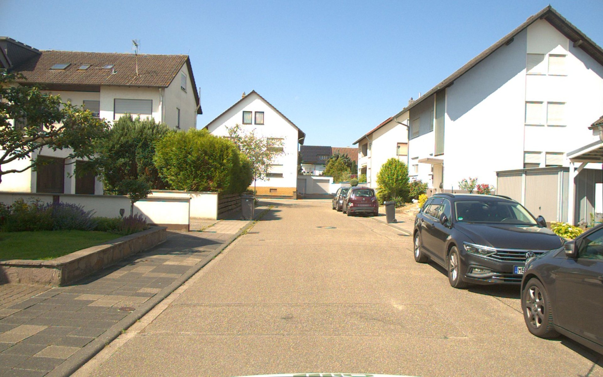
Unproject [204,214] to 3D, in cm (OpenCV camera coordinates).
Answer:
(-437, 118, 2183)

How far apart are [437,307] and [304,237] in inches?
355

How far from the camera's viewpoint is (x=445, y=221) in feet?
29.2

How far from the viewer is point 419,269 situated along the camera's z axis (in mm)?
9861

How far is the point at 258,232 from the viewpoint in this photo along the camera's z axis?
684 inches

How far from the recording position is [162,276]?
27.8 feet

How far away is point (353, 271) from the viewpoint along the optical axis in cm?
921

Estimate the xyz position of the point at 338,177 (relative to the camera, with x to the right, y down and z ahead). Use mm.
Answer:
(4786, -1066, 75248)

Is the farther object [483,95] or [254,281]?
[483,95]

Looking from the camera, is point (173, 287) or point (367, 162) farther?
point (367, 162)

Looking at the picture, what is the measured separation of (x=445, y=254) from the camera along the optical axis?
8980mm

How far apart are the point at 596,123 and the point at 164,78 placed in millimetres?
26522

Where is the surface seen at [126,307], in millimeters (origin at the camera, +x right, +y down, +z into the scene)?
(-2223, 1443, 6275)

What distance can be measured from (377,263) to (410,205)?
2236cm

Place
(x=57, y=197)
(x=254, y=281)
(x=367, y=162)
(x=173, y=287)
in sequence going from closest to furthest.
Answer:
(x=173, y=287), (x=254, y=281), (x=57, y=197), (x=367, y=162)

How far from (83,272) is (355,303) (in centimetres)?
430

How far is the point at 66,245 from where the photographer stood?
376 inches

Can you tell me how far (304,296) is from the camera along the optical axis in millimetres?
7255

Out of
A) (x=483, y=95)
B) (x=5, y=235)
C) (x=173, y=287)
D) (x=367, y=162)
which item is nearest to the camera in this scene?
(x=173, y=287)

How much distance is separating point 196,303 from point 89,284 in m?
1.93

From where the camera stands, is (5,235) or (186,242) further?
(186,242)

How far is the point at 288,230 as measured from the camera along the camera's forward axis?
17936mm

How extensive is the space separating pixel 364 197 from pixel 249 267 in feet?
63.5
